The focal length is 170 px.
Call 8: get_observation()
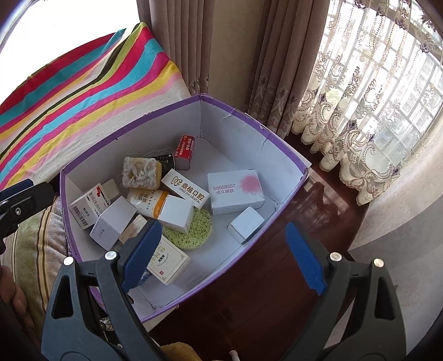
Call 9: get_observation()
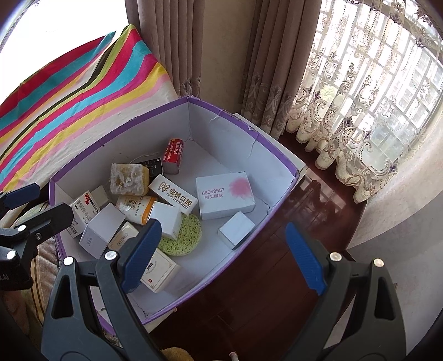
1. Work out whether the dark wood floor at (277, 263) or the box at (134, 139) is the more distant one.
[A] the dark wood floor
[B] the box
A
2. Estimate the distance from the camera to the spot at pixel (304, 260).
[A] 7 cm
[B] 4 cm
A
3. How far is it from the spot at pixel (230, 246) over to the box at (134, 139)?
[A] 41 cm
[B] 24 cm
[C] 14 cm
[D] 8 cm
B
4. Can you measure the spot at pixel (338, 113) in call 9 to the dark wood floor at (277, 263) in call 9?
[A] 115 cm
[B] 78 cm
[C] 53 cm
B
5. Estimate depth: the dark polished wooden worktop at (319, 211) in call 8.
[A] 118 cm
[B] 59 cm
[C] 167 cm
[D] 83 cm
D
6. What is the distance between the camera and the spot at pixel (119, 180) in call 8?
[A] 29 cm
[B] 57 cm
A
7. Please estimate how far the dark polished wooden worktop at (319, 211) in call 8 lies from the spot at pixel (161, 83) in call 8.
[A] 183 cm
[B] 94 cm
B
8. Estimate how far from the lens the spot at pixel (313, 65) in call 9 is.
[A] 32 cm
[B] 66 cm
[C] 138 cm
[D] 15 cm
B
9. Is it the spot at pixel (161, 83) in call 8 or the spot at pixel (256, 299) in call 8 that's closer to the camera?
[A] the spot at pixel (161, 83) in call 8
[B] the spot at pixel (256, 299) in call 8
A
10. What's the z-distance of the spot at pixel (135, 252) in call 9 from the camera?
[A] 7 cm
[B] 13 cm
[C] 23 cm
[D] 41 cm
A
